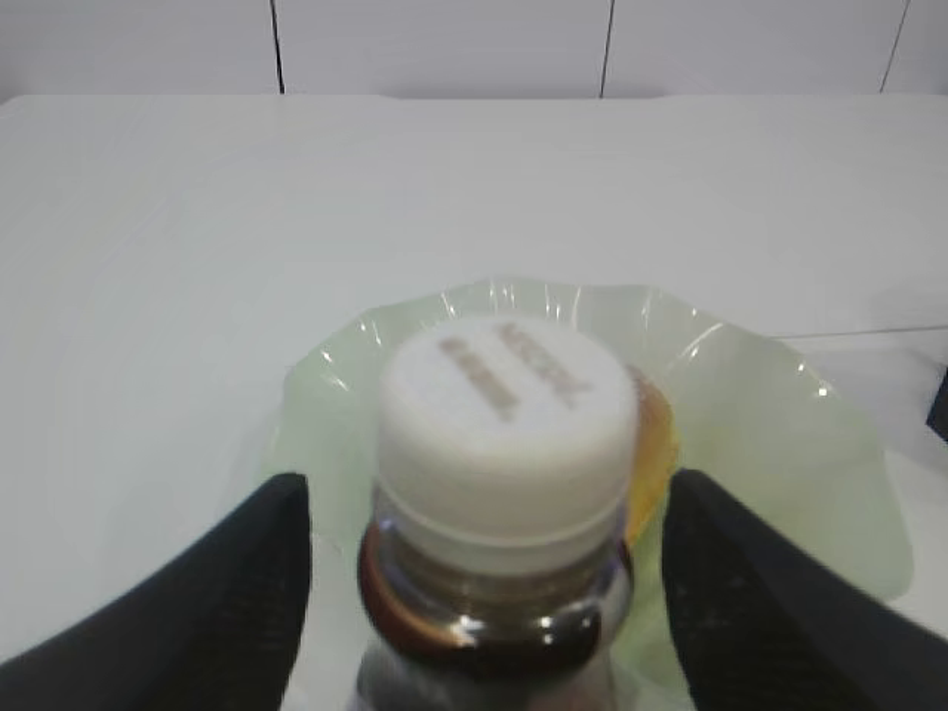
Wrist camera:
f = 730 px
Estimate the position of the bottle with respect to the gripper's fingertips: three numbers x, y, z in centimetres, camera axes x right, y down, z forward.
0.0, -0.5, -3.7
